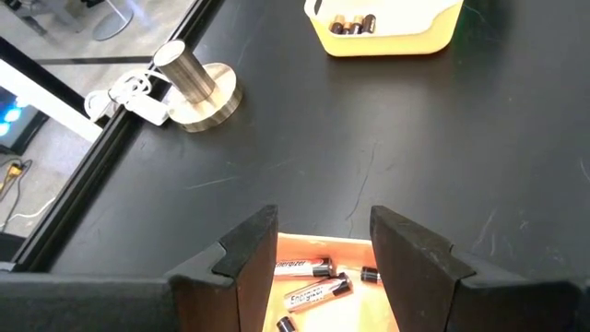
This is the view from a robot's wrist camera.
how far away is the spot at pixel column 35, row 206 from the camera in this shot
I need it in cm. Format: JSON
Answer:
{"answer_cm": 199.1}
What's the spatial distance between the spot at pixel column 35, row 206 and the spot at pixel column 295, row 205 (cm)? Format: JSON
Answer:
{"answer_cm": 245.9}
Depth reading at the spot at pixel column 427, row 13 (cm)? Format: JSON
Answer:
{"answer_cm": 38.7}
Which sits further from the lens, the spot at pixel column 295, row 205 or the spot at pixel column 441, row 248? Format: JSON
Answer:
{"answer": "spot at pixel column 295, row 205"}
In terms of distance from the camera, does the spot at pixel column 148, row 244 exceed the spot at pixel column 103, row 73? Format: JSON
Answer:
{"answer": false}
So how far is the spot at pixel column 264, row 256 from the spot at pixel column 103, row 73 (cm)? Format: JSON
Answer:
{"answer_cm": 295.4}
